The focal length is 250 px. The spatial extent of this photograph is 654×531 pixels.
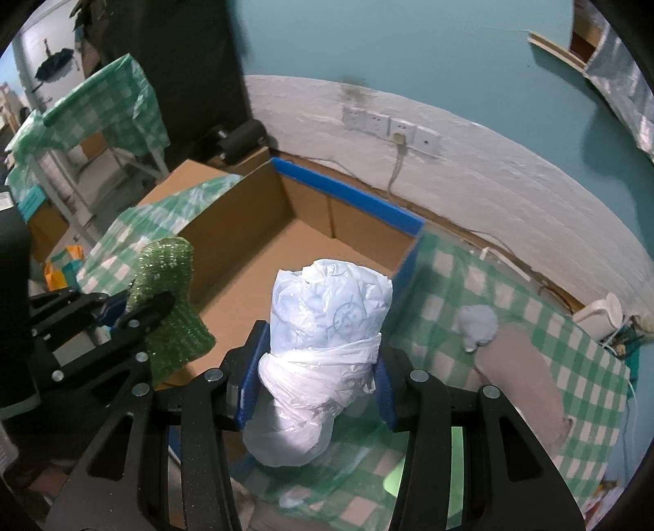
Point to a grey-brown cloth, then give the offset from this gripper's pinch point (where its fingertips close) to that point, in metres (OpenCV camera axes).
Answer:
(519, 367), offset (0.253, 0.093, 0.091)

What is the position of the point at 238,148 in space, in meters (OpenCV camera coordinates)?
(-0.319, -0.473, 0.913)

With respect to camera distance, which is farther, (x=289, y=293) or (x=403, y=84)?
(x=403, y=84)

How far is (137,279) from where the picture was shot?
141 mm

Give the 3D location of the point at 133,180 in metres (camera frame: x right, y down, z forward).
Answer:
(-1.117, -0.513, 1.174)

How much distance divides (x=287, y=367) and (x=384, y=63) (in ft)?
2.531

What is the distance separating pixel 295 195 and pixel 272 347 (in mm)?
291

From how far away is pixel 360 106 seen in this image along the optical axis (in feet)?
2.265

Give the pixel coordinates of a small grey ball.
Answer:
[476, 326]

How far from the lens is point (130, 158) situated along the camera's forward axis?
980mm

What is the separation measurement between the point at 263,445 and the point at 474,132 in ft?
2.514

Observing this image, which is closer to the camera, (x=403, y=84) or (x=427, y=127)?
(x=403, y=84)

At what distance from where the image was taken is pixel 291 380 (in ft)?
0.265

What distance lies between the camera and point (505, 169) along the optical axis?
0.531m

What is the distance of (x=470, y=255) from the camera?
12.67 inches

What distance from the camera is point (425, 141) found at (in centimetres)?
64.7

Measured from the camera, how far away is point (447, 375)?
0.257 metres

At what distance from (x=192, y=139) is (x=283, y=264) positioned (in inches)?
33.07

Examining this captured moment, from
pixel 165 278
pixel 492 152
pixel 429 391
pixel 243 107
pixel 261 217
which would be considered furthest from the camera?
pixel 243 107

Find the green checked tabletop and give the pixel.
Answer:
(543, 322)
